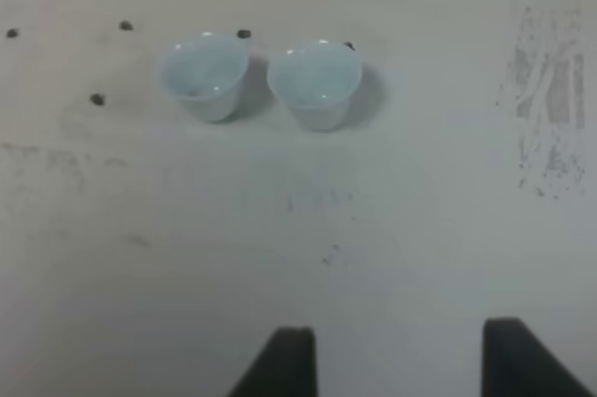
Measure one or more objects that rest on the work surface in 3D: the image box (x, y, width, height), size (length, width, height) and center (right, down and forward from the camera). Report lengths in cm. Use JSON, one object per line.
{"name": "small white cup", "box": [268, 40, 94, 90], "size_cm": [5.5, 4.9, 4.0], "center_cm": [1.3, -6.4, 46.0]}
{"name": "small white cup", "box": [160, 33, 90, 90], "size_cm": [5.4, 4.9, 4.1], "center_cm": [-5.5, -7.0, 47.5]}

